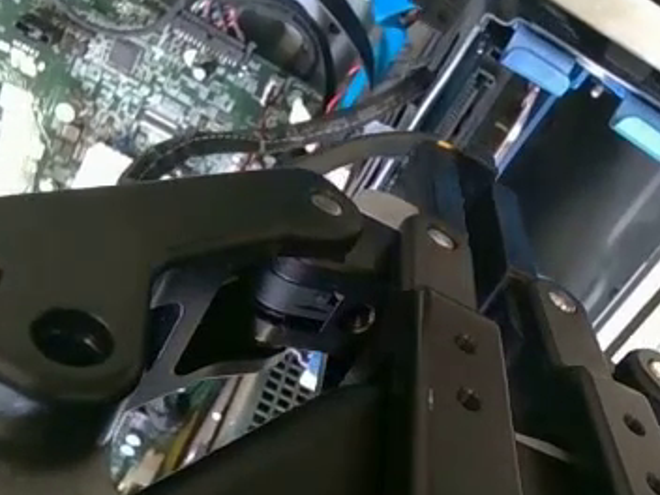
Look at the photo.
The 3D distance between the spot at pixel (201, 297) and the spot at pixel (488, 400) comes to 0.040 m.
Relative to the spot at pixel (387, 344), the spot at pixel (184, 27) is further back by 0.216 m.
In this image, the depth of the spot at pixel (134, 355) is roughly 0.077 m.
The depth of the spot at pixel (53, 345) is 0.077 m.
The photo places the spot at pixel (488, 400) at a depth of 0.086 m.
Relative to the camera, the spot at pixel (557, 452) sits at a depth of 0.094 m.
